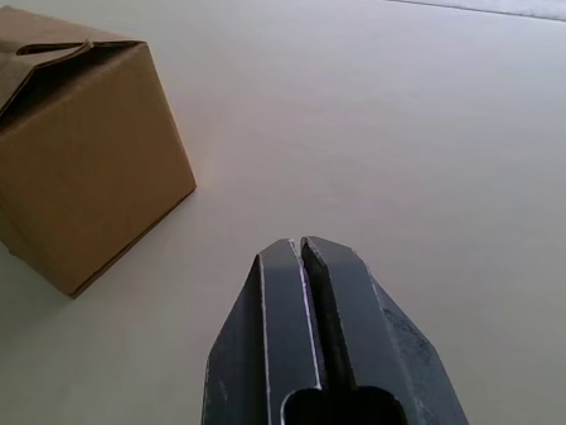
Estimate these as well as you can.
Q: What's the camera depth reading for the point at (71, 294)? Tell me briefly.
A: The depth is 176 mm.
Q: Find the real distance, not the image one, between the point at (111, 124) and the point at (91, 207). Tell me briefly.
A: It comes to 30 mm.
Q: What's the straight distance from the point at (146, 264) over to the point at (71, 294)? Tell me briefly.
A: 30 mm or so.
Q: Tell me the distance between the point at (52, 342) and the point at (53, 228). Tell me briefly.
A: I get 39 mm.
Q: What depth does the camera see the point at (91, 207) at? Tell me briefly.
A: 170 mm from the camera.
